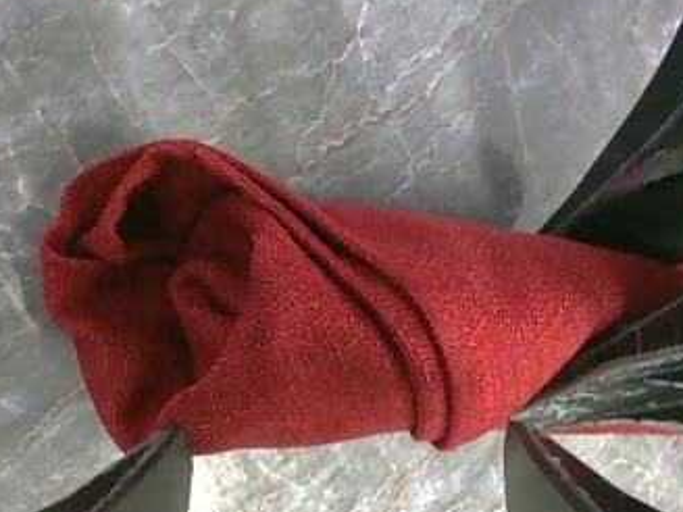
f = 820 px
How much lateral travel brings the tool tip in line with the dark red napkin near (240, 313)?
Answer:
left 1.9 centimetres
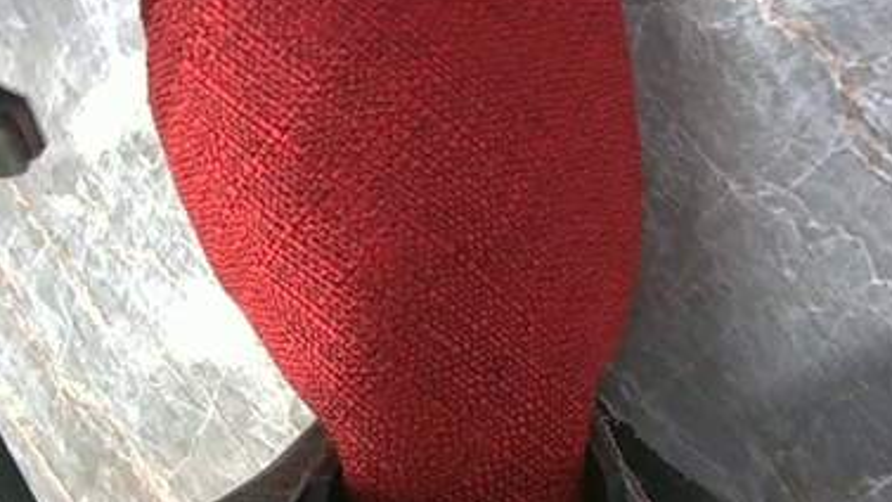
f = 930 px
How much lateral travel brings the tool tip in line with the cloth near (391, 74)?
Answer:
left 0.8 centimetres
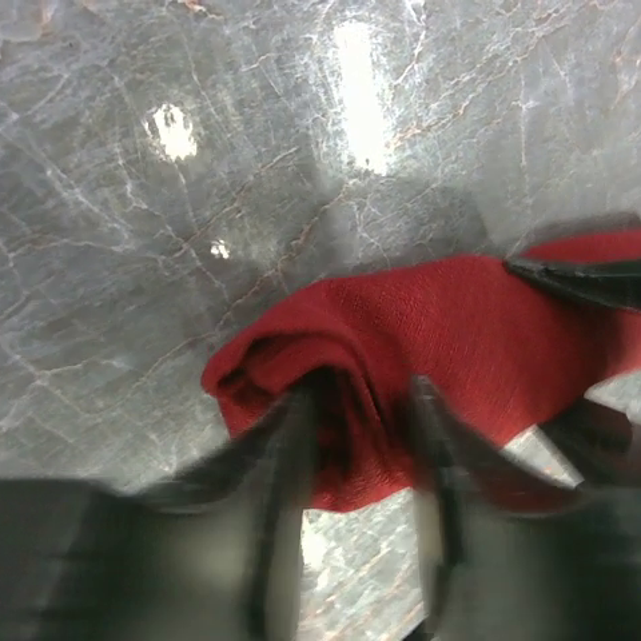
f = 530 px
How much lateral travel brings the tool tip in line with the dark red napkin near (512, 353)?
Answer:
right 4.9 centimetres
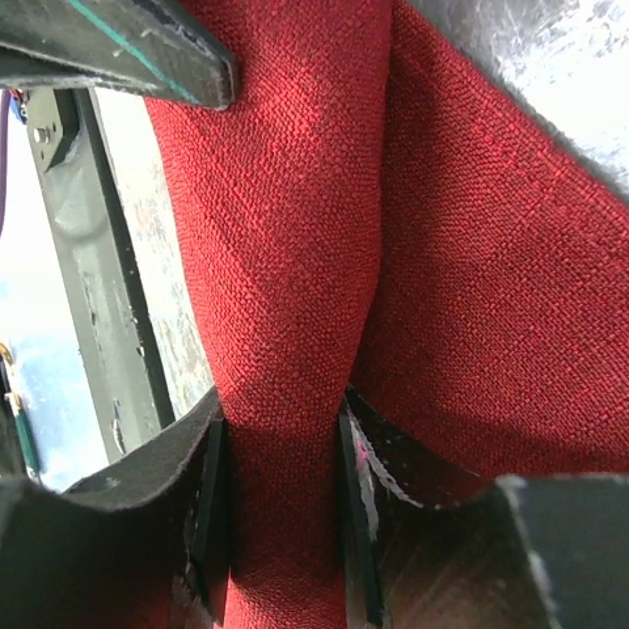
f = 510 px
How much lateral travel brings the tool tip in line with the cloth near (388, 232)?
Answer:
right 2.5 centimetres
